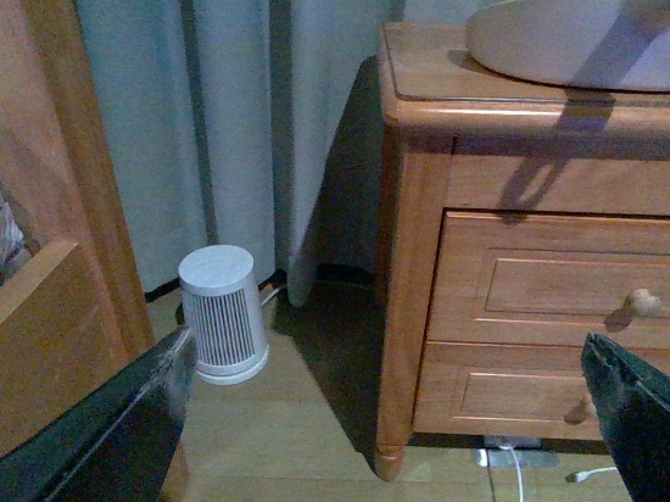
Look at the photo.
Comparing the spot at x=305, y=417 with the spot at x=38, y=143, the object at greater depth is the spot at x=305, y=417.
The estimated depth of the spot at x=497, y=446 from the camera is 66.3 centimetres.
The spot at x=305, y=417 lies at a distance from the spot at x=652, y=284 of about 49.3 centimetres.
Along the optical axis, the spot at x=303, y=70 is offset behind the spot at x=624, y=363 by 58.2 centimetres.
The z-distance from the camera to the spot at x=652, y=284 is 42.7 centimetres.
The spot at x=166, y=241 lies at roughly 86.0 centimetres from the camera.
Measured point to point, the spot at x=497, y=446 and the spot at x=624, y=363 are 65.1 centimetres apart.
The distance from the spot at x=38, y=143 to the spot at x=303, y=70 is 41.3 centimetres.
